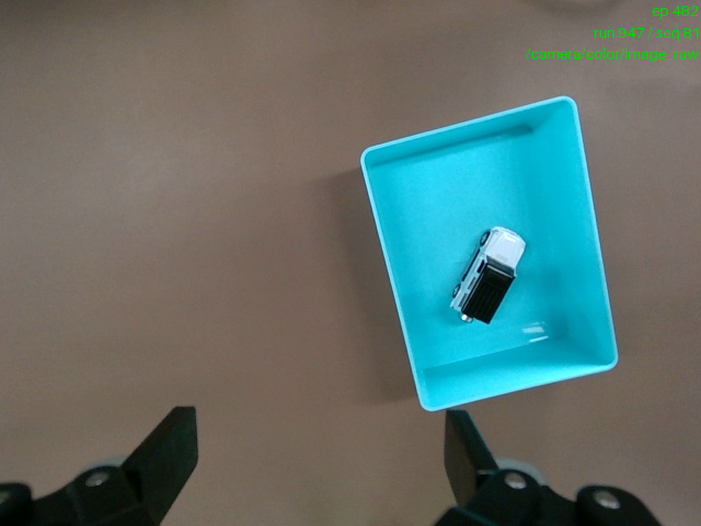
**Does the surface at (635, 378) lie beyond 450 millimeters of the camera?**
Yes

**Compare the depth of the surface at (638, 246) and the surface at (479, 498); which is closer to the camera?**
The surface at (479, 498)

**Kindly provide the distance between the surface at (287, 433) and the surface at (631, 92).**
667 millimeters

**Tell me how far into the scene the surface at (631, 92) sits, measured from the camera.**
549 millimeters

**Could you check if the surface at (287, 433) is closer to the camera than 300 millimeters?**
No

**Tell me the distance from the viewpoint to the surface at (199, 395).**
621 millimeters

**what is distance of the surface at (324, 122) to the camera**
561 millimeters

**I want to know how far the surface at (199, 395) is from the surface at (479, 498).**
594 millimeters

